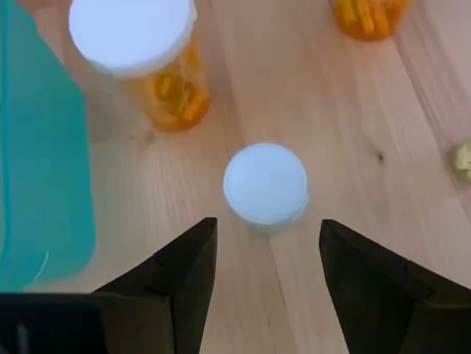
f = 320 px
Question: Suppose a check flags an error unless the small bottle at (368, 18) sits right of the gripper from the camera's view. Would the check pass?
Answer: Yes.

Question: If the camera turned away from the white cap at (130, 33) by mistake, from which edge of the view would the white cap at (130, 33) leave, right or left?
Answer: Left.

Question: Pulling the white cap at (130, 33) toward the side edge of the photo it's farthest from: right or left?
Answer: Right.

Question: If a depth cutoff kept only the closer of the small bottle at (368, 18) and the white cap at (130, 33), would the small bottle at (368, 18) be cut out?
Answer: Yes.

